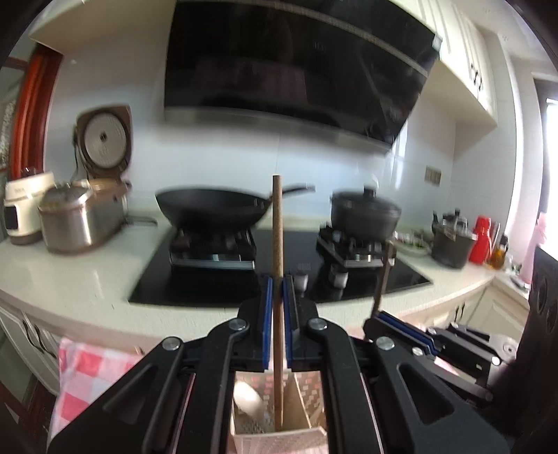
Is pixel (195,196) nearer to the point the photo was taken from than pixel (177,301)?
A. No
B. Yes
A
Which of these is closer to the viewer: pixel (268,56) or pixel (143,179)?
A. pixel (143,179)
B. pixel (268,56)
B
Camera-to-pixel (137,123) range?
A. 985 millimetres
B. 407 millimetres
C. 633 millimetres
C
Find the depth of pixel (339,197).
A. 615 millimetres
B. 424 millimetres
A
